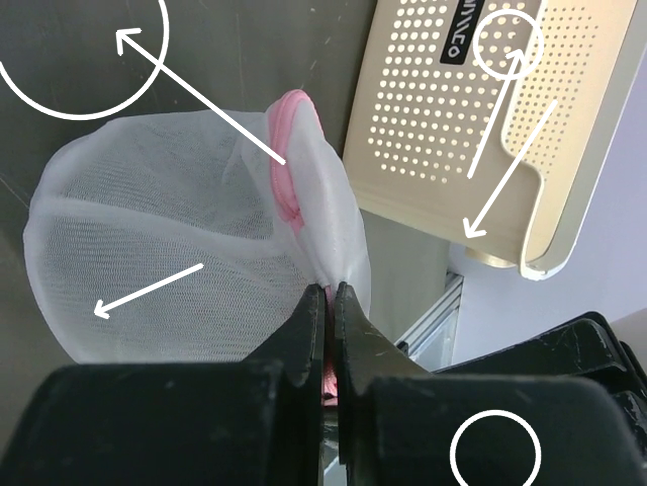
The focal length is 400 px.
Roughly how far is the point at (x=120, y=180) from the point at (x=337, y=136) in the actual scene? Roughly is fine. 10 in
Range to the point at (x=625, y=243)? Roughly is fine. 23 in
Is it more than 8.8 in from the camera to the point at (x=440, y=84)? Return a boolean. true
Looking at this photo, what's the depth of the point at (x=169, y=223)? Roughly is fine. 7 in
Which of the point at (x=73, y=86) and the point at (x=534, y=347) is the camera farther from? the point at (x=73, y=86)
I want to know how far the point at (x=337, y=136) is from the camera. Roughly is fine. 15 in
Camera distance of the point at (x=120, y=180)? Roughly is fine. 7 in
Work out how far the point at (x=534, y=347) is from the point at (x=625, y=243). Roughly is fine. 22 in
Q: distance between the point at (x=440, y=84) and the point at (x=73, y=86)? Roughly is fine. 10 in
